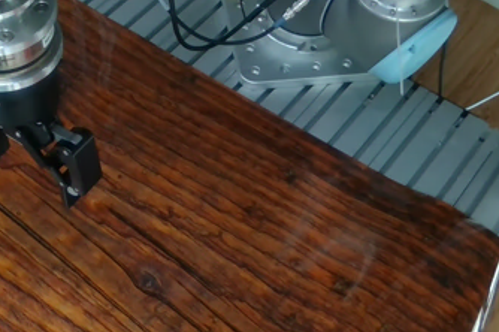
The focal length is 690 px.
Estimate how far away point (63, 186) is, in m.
0.591
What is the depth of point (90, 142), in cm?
55.2
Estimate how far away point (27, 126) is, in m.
0.554
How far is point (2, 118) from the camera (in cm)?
52.3
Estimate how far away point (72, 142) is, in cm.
53.7
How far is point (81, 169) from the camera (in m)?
0.559
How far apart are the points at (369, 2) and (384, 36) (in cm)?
4.9
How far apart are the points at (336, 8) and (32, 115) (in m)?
0.534
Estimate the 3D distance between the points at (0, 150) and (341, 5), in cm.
50.2
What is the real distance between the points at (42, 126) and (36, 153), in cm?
3.1
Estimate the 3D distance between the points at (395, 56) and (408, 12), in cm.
5.8
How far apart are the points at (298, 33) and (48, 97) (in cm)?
57.2
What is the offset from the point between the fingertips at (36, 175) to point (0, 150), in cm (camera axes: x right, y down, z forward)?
-3.5, -2.5, 0.8
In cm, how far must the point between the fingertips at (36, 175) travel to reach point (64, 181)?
7.3
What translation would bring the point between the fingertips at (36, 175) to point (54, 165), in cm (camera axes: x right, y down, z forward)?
2.8, -0.2, -7.0
